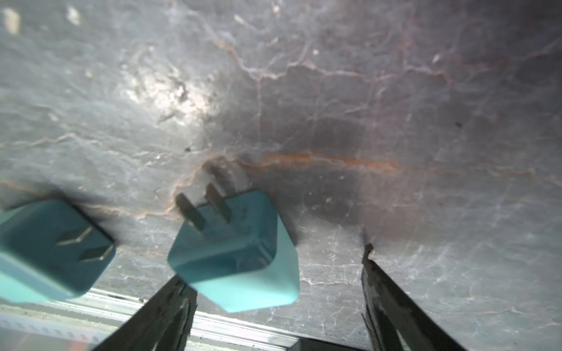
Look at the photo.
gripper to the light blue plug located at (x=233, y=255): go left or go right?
I'd say left.

